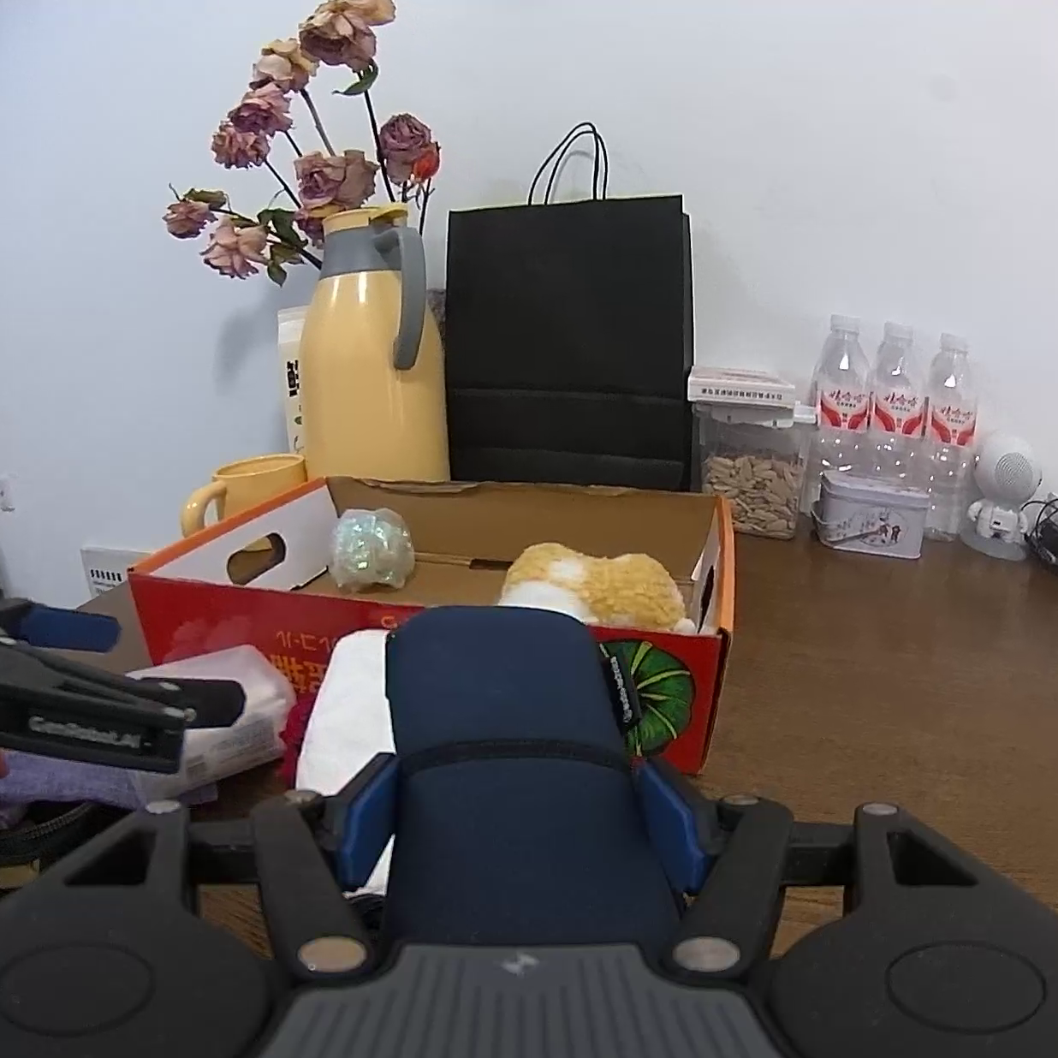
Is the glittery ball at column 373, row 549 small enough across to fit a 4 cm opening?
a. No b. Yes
a.
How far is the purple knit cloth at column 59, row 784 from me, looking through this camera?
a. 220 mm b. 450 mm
a.
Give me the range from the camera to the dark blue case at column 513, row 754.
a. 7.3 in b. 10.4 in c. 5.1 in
c.
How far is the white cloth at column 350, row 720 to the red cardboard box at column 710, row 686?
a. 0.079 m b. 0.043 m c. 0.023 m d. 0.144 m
d.
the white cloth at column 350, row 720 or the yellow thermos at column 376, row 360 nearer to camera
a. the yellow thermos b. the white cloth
b.
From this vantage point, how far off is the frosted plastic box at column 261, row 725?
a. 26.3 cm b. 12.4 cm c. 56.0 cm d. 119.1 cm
a.
